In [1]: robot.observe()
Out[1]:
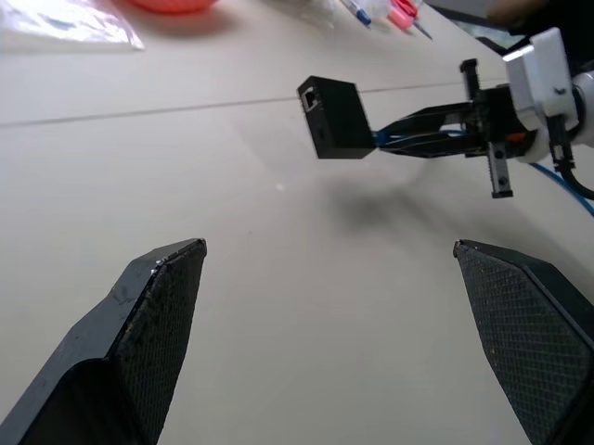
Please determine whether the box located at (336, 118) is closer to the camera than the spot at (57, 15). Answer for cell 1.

yes

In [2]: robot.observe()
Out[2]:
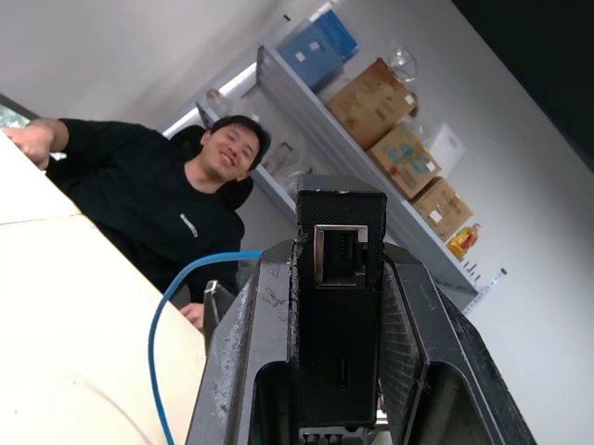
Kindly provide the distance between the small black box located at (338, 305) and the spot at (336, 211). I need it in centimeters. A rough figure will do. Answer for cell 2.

2

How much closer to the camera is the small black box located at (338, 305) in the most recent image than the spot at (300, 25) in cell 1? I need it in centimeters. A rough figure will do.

36

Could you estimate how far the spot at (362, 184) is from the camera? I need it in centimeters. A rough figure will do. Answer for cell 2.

10

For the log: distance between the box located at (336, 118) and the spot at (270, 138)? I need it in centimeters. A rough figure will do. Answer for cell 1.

7

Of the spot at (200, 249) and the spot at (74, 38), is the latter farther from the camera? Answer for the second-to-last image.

yes

